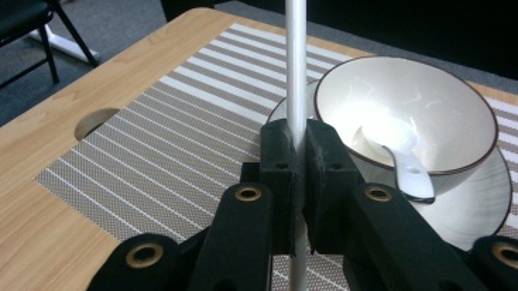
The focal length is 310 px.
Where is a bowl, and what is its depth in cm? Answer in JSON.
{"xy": [376, 89], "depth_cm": 24.3}
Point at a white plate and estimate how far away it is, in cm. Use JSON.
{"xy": [465, 216], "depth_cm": 21.1}
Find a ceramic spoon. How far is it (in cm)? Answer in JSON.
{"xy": [390, 134], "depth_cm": 23.8}
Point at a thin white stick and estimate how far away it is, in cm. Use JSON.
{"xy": [298, 64], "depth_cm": 10.0}
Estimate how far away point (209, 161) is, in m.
0.266
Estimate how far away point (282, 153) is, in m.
0.088
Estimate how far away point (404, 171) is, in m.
0.153
